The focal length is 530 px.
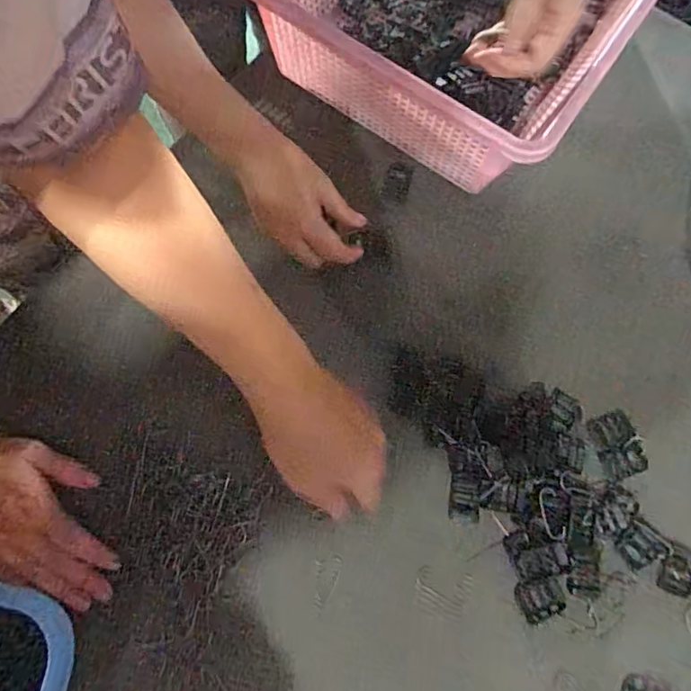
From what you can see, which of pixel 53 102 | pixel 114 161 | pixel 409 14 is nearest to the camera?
pixel 53 102

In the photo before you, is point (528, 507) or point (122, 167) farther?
point (528, 507)

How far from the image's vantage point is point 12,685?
401mm

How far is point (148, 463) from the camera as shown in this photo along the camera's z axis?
1.471ft

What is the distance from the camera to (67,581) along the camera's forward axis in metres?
0.410

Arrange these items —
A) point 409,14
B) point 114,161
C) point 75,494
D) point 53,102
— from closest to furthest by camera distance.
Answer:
point 53,102
point 114,161
point 75,494
point 409,14

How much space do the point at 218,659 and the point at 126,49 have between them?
1.400 feet

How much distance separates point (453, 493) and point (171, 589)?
0.792 ft

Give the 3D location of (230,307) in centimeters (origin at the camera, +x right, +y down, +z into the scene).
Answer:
(-7.2, -2.4, 32.9)

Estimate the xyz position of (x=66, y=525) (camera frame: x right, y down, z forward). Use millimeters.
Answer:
(-220, 141, 414)

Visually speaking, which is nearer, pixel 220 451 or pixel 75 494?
pixel 75 494

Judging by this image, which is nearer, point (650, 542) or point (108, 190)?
point (108, 190)

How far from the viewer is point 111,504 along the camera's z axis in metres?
0.430

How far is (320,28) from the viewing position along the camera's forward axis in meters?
0.415

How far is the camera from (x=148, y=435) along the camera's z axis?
460 millimetres

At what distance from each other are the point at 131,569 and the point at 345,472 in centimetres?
20.8

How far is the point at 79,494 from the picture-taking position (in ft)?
1.391

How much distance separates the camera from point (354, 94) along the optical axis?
48.6 cm

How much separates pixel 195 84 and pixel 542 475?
429 mm

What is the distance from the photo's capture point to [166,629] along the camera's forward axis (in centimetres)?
41.6

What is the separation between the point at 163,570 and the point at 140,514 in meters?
0.048

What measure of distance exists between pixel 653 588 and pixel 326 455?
30.8 cm

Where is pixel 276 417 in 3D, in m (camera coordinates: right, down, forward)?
(-0.045, 0.045, 0.342)
